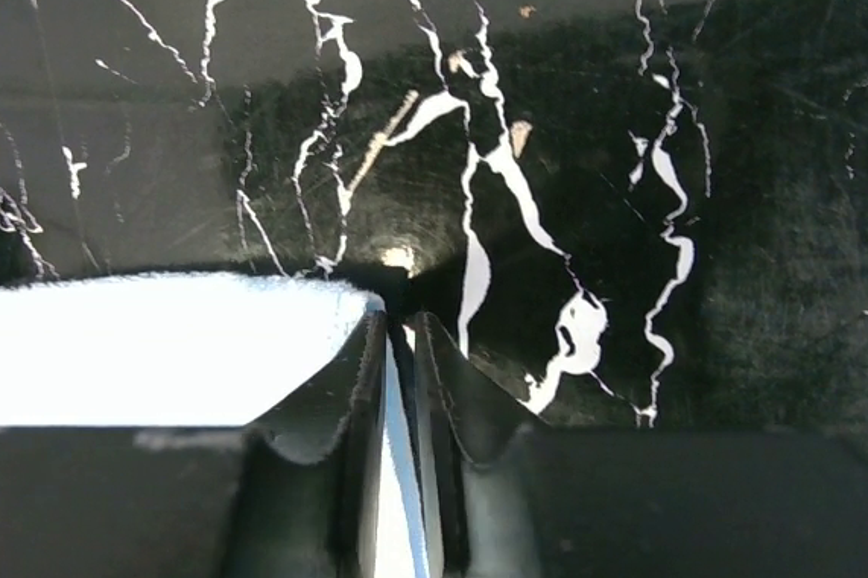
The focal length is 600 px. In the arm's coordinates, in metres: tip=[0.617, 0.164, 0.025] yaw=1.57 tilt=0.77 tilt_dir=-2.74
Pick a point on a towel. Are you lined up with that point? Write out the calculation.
Towel: at (107, 352)
Where the gripper would land if it went straight down: (411, 315)
Error right in the picture ≈ -0.105 m
Error up in the picture ≈ -0.021 m
Picture right, in the arm's axes = (cos(yaw), sin(yaw)) = (cos(1.57), sin(1.57)) = (0.001, 1.000)
Picture up, in the arm's axes = (-sin(yaw), cos(yaw)) = (-1.000, 0.001)
Move = error right · picture right + error up · picture up = -0.105 · (0.001, 1.000) + (-0.021) · (-1.000, 0.001) = (0.021, -0.105) m
Goal = tip + move = (0.617, 0.164) + (0.021, -0.105) = (0.638, 0.059) m
Length of the move = √(0.021² + (-0.105)²) = 0.107 m
Lined up (within 0.02 m)? 0.107 ≥ 0.02, so no
